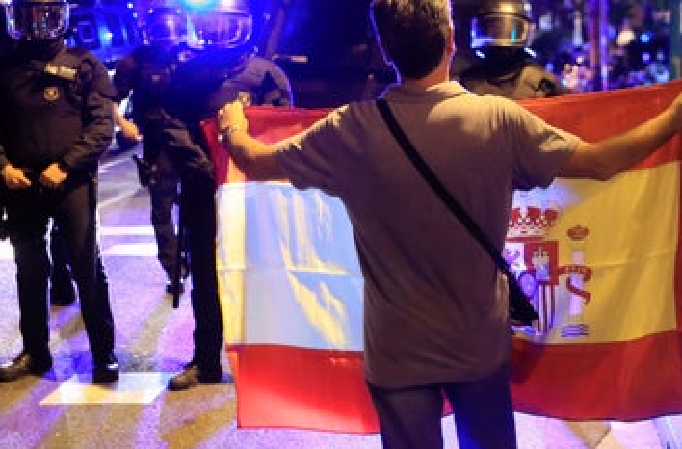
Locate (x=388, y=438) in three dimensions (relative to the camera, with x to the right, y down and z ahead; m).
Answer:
(0.14, 0.61, 3.89)

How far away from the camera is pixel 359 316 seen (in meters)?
4.81

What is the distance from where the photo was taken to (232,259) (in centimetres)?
497

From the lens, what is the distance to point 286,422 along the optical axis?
15.8 feet

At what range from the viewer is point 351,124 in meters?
3.79

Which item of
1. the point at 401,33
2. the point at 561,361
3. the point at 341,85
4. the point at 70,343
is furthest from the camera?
the point at 341,85

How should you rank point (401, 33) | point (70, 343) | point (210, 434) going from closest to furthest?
point (401, 33)
point (210, 434)
point (70, 343)

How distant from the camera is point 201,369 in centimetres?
762

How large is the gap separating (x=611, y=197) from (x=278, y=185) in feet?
3.93

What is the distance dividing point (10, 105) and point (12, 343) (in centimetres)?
189

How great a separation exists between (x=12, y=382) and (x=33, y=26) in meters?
1.97

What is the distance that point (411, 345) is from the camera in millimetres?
3806

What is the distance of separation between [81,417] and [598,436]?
8.59 feet

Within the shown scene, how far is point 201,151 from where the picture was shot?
24.8ft

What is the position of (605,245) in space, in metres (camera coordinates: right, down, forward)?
(0.92, 0.07, 4.66)

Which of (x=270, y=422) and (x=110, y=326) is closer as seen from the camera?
(x=270, y=422)

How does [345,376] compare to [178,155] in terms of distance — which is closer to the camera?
[345,376]

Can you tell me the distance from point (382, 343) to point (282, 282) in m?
1.11

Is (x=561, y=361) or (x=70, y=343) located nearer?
(x=561, y=361)

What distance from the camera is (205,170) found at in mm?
7469

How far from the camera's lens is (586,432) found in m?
6.70

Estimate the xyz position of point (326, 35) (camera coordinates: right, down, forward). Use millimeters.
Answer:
(-126, -1717, 12464)

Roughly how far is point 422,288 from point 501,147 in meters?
0.45
